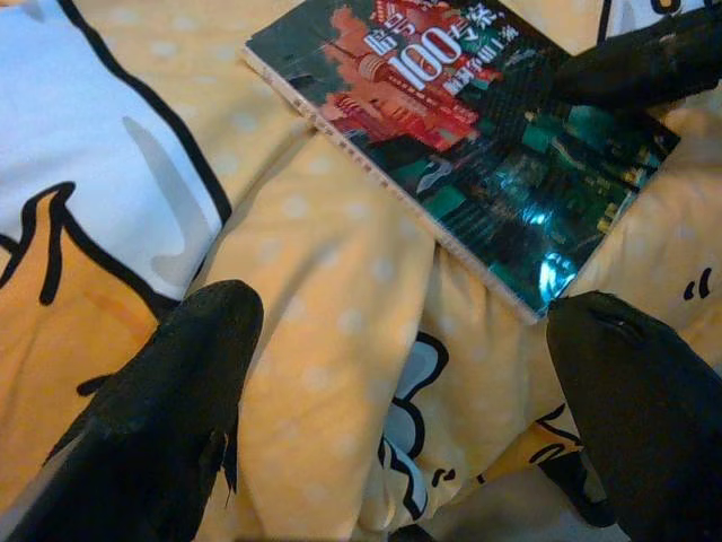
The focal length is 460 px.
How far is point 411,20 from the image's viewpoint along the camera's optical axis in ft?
0.859

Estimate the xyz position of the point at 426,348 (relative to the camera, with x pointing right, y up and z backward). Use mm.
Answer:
(34, -41, -249)

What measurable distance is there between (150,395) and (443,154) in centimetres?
21.1

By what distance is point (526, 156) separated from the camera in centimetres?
25.4

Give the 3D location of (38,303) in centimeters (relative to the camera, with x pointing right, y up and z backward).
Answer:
(-13.3, -1.2, -18.8)

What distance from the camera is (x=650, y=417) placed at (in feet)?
0.227

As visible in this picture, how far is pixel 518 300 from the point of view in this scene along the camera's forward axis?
23.9 centimetres

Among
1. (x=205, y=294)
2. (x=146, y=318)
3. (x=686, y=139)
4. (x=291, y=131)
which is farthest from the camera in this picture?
(x=686, y=139)

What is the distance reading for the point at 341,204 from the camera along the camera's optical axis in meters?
0.220

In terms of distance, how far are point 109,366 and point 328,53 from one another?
18.6cm

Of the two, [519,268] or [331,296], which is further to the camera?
[519,268]

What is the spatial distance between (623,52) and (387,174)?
0.134 m

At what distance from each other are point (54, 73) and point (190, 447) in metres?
0.218

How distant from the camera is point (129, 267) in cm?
19.2

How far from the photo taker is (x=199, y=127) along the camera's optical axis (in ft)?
0.694

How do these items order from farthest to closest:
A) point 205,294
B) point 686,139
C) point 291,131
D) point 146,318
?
1. point 686,139
2. point 291,131
3. point 146,318
4. point 205,294

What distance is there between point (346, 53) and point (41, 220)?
167 millimetres

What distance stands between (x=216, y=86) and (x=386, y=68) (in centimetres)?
9.0

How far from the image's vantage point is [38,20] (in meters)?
0.219

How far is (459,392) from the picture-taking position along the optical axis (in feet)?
0.883

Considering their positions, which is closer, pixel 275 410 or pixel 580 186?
pixel 275 410

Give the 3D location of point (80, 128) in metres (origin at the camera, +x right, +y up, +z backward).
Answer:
(-0.125, 0.064, -0.202)

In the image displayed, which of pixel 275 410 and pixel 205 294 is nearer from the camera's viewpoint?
pixel 205 294
